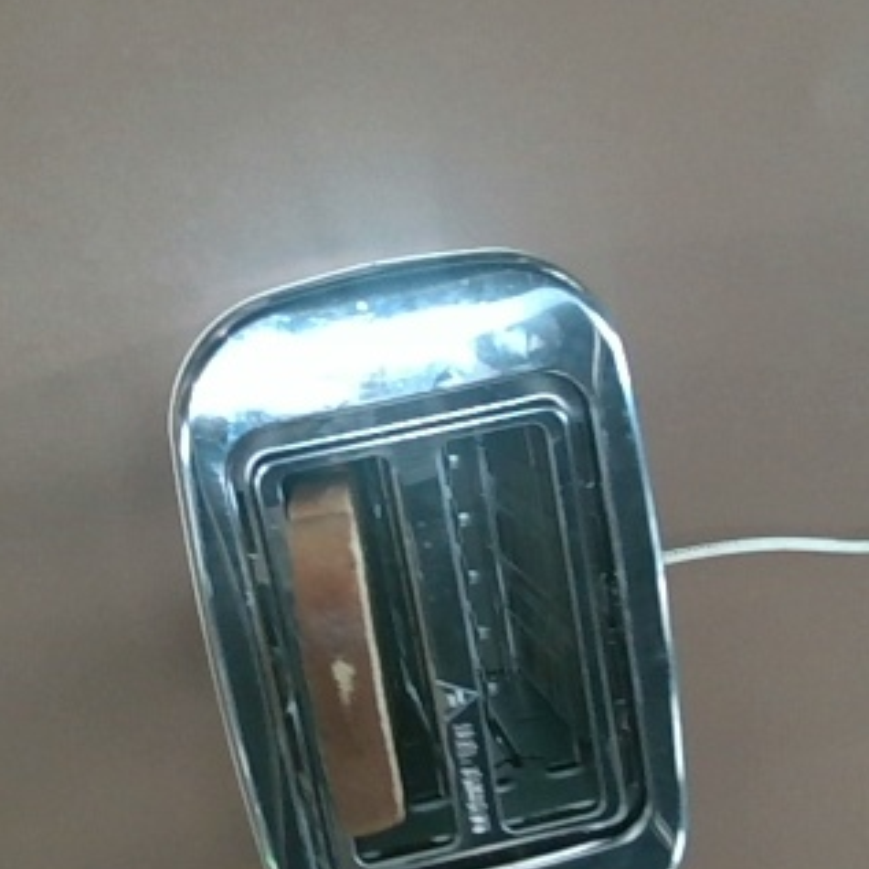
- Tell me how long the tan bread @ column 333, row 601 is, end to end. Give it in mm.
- I make the tan bread @ column 333, row 601 about 113 millimeters.
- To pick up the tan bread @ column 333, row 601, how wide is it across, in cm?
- I'd estimate 2.3 centimeters.
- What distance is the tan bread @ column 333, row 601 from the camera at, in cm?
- The tan bread @ column 333, row 601 sits about 31.2 centimeters away.
